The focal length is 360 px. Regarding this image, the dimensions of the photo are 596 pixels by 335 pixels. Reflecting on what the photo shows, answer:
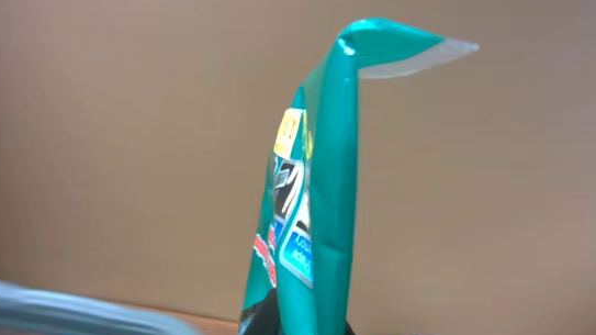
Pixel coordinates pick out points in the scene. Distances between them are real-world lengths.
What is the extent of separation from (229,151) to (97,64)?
214 millimetres

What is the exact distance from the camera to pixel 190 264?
25.55 inches

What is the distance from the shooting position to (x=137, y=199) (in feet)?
1.926

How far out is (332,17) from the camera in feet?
1.500

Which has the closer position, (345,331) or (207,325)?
(345,331)

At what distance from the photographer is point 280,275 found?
83 mm

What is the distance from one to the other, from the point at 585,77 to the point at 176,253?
2.268 ft

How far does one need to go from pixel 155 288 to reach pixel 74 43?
0.445m

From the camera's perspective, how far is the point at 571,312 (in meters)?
0.699

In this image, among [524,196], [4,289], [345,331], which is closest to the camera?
[345,331]

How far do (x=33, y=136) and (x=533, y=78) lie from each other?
72.9 cm

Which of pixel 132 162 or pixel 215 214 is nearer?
pixel 132 162

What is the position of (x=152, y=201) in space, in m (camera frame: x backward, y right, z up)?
(-0.588, -0.242, -0.057)

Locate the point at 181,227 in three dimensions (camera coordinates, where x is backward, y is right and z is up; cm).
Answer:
(-61.2, -20.1, -10.4)

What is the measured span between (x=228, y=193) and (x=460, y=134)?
1.214ft

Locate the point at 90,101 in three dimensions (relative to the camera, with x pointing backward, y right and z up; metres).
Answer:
(-0.512, -0.297, 0.094)

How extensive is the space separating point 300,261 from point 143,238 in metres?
0.617

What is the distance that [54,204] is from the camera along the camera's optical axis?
59.2 cm

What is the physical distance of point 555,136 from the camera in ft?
1.734

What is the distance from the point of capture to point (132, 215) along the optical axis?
0.602m

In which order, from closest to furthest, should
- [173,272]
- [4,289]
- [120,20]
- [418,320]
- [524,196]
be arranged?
1. [4,289]
2. [120,20]
3. [524,196]
4. [173,272]
5. [418,320]

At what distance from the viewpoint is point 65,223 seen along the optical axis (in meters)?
0.609
